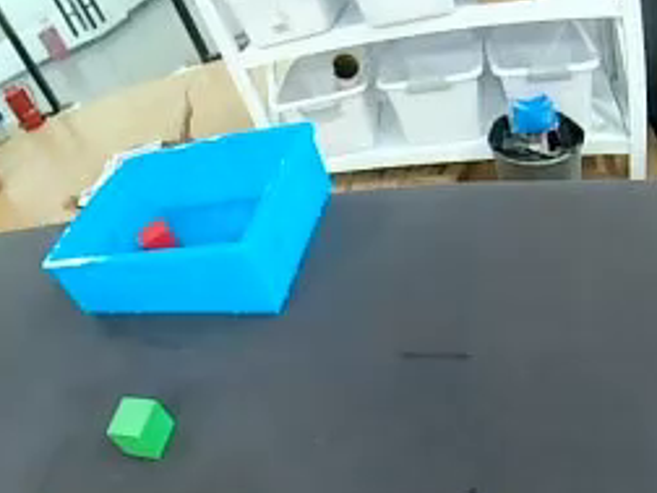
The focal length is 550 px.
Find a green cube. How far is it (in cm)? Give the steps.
Position in the image: (142, 421)
Edge pixels: (109, 420), (172, 436)
Apparent size = √((172 - 109)² + (436 - 420)²) = 65 px
Actual size ≈ 4.5 cm
Distance = focal length × actual size / apparent size = 550 × 4.5 / 65 = 38.1 cm
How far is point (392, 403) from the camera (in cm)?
32.9
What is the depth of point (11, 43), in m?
3.44
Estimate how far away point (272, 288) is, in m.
0.40
